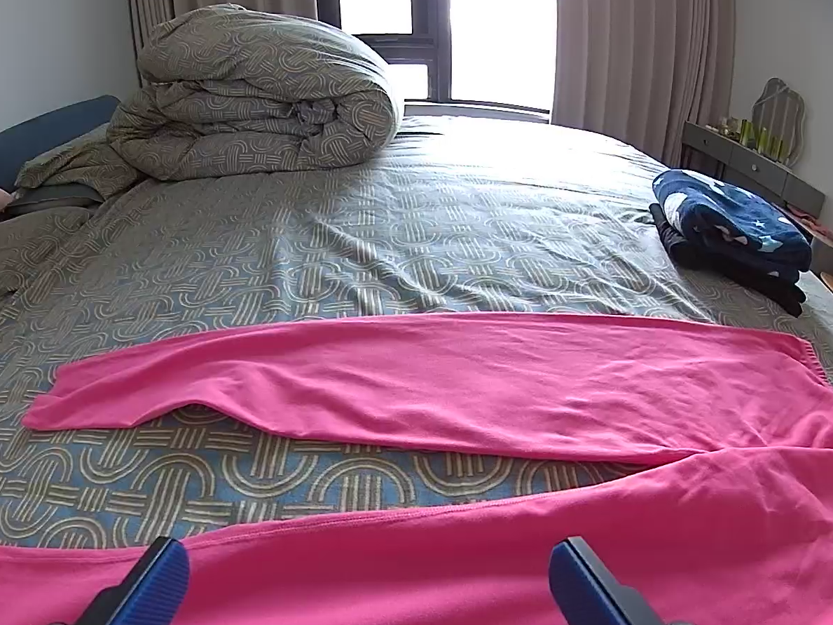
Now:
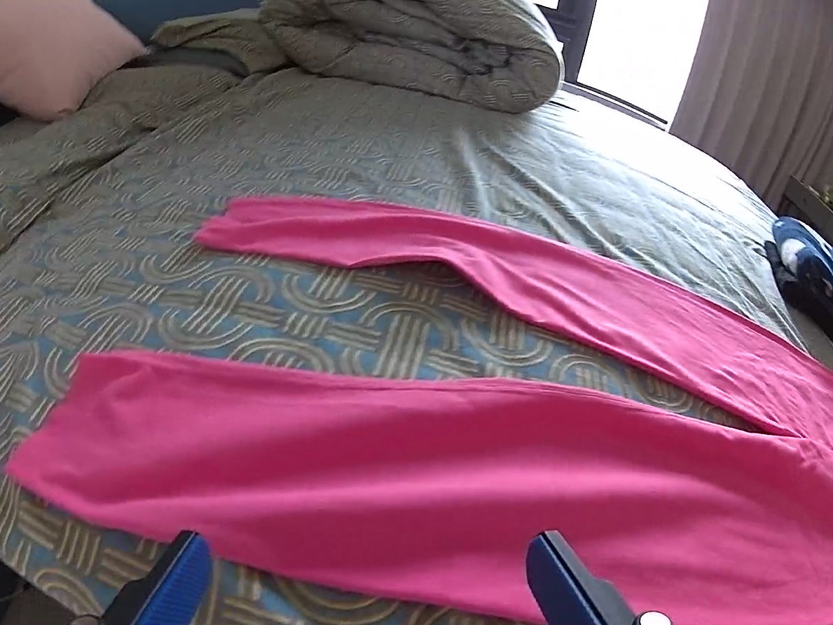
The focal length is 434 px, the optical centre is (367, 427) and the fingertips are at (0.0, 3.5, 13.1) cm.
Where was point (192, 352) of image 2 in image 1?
[18, 541]
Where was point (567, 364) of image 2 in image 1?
[333, 476]
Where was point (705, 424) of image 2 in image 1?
[504, 505]
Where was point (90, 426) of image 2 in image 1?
out of view
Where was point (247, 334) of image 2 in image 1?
[53, 517]
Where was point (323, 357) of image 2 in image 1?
[100, 531]
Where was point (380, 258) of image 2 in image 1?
[154, 410]
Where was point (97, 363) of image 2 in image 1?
out of view
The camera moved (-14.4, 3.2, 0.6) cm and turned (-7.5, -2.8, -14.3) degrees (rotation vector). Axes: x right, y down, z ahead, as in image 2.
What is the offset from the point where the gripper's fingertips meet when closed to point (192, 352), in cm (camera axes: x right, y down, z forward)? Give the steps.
In image 1: (18, 541)
Lens distortion: too large to triangulate
Depth by eye ≈ 23.9 cm
Right of the camera ≈ -10.4 cm
Down from the camera ≈ -4.4 cm
Offset = (right, down, depth) − fingertips = (-10.4, -4.4, 23.9) − (0.0, 3.5, 13.1) = (-10.4, -7.9, 10.8) cm
Between the fingers? no
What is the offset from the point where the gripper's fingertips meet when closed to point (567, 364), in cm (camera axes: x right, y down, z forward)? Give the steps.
In image 1: (333, 476)
Lens distortion: too large to triangulate
Depth by eye ≈ 26.3 cm
Right of the camera ≈ 13.2 cm
Down from the camera ≈ -4.2 cm
Offset = (right, down, depth) − fingertips = (13.2, -4.2, 26.3) − (0.0, 3.5, 13.1) = (13.2, -7.7, 13.2) cm
Between the fingers? no
